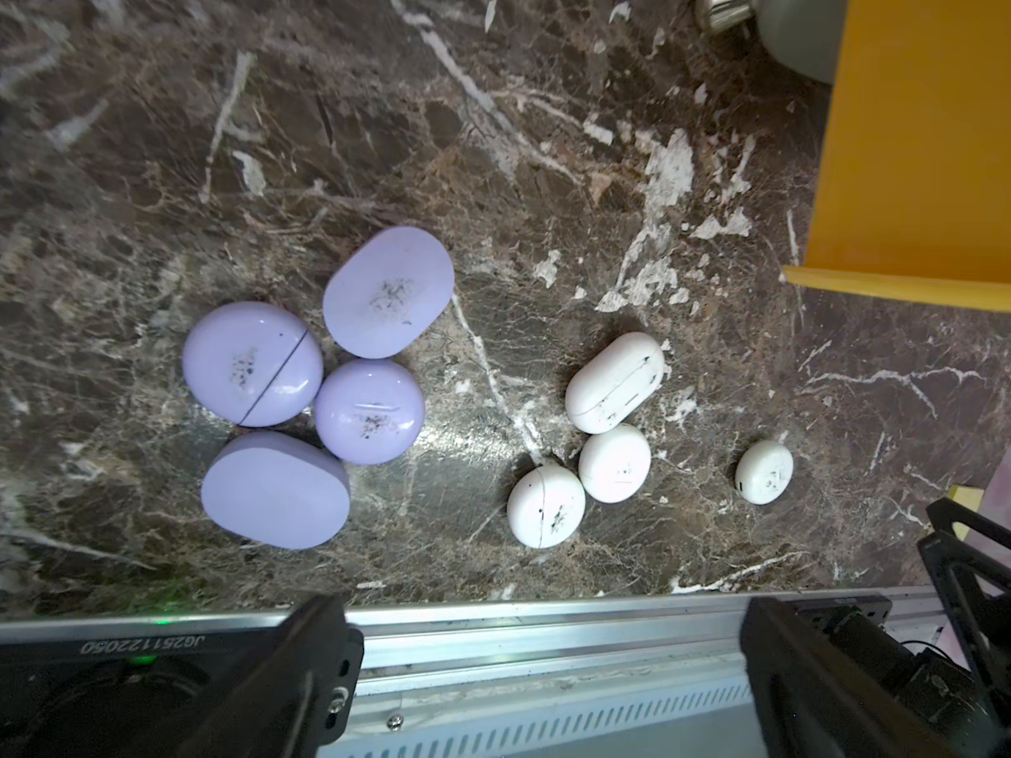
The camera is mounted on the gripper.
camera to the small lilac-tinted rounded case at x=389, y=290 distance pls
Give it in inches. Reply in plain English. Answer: Relative to the camera, the small lilac-tinted rounded case at x=389, y=290 sits at a depth of 7.0 in.
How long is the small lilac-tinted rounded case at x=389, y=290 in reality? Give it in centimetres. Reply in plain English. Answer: The longest side of the small lilac-tinted rounded case at x=389, y=290 is approximately 5.8 cm.
